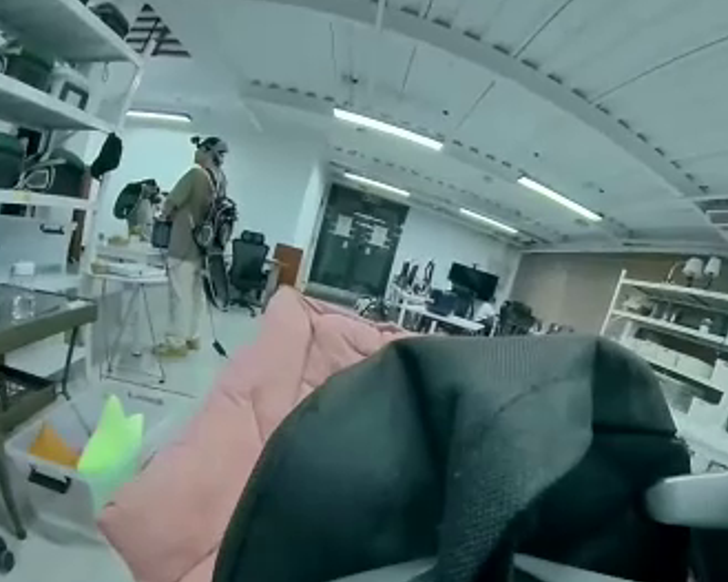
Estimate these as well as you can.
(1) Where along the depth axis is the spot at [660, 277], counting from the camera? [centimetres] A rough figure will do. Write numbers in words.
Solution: Three hundred twenty centimetres
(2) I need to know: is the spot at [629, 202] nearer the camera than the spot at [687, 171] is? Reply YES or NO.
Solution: NO
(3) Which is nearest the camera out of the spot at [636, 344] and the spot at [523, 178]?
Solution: The spot at [636, 344]
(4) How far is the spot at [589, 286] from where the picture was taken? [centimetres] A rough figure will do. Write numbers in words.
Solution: Four hundred thirty-three centimetres
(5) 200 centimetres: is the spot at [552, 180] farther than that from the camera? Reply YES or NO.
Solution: YES
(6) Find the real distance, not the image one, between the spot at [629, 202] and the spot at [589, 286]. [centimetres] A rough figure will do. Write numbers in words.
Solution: One hundred thirty-eight centimetres
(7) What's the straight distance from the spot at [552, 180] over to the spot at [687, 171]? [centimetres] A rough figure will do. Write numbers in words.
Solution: One hundred ninety-two centimetres
